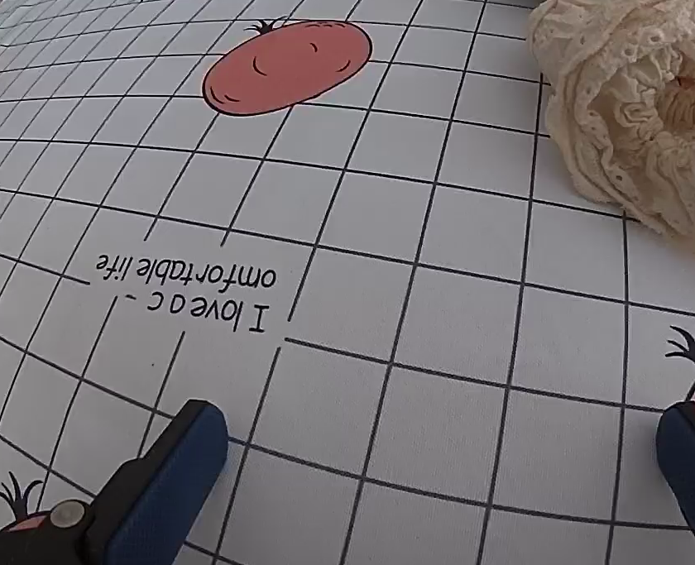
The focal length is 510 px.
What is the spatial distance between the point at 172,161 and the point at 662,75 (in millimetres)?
162

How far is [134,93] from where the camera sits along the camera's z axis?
205 mm

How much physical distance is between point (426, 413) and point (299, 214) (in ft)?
0.233

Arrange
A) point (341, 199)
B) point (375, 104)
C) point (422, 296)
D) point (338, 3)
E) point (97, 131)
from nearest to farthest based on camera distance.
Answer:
1. point (422, 296)
2. point (341, 199)
3. point (375, 104)
4. point (97, 131)
5. point (338, 3)

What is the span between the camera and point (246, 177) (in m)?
0.165

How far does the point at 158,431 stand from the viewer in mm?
125

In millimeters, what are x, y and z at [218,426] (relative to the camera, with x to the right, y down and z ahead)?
(-31, 34, 114)

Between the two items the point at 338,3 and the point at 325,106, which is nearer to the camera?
the point at 325,106

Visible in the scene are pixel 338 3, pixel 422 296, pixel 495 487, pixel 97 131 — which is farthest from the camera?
pixel 338 3

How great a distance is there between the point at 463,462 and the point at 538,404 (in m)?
0.023

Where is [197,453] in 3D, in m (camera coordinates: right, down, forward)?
(-0.033, 0.037, 0.103)

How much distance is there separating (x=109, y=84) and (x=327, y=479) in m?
0.205

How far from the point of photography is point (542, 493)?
102mm

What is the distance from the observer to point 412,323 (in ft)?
0.424

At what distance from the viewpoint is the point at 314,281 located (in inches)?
5.52

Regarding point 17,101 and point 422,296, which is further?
point 17,101

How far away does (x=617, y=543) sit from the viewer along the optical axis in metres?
0.092

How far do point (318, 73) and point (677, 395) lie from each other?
0.168 metres

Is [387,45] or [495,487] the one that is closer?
[495,487]

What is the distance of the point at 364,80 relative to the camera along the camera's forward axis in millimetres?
182

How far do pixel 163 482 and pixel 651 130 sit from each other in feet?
0.472

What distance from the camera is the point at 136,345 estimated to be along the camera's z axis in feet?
0.457

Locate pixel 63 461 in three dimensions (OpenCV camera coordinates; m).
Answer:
(-0.084, 0.051, 0.124)
